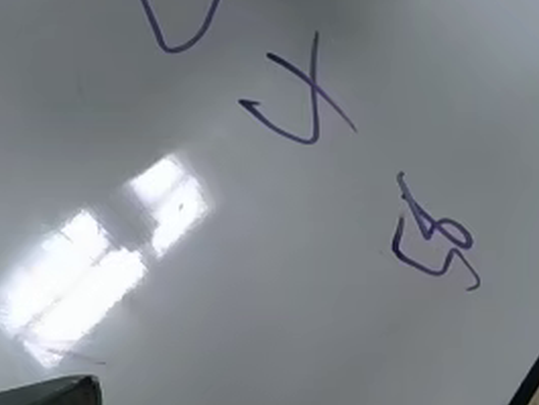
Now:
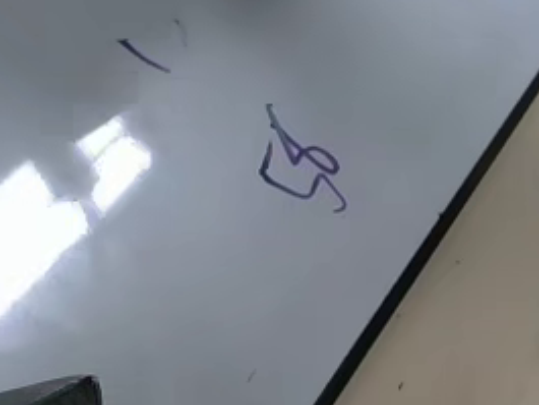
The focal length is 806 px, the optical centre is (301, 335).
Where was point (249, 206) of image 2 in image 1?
[379, 284]
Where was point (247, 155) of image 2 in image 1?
[377, 229]
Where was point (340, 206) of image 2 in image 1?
[474, 284]
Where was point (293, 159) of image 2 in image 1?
[426, 233]
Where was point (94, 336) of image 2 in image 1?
out of view
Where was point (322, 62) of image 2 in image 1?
[455, 129]
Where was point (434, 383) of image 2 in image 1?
out of view
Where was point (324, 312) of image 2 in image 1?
[458, 399]
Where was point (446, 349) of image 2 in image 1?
out of view
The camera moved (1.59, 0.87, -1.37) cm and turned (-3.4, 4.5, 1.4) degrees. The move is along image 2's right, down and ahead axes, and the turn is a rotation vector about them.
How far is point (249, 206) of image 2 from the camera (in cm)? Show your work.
In image 1: (379, 284)
Lens distortion: small
Without the rotation = (379, 284) rotated by (3.4, -4.5, -1.4) degrees = (314, 235)
Shift in x = 314 - 249 = 65 px
Pixels from centre = 314 - 301 = 13 px
Depth = (focal length * move right - pixels from centre * move ahead) / shift = (806 * 1.59 - 13 * (-1.37)) / 65 = (1281.54 - (-17.81)) / 65 = 1299.35 / 65 = 20.0 cm
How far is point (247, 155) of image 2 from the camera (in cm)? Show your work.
In image 1: (377, 229)
Lens distortion: small
Without the rotation = (377, 229) rotated by (3.4, -4.5, -1.4) degrees = (311, 179)
Shift in x = 311 - 247 = 64 px
Pixels from centre = 311 - 301 = 10 px
Depth = (focal length * move right - pixels from centre * move ahead) / shift = (806 * 1.59 - 10 * (-1.37)) / 64 = (1281.54 - (-13.7)) / 64 = 1295.24 / 64 = 20.2 cm
